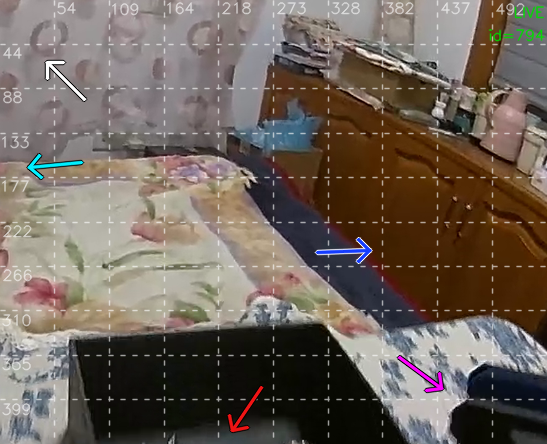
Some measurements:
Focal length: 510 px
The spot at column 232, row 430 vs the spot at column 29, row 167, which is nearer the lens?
the spot at column 232, row 430
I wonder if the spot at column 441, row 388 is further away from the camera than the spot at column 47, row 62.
nope
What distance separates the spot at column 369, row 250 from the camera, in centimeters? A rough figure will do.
182 centimeters
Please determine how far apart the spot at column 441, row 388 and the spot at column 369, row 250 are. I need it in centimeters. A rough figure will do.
150 centimeters
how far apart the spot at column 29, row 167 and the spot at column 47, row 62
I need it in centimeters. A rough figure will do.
78 centimeters
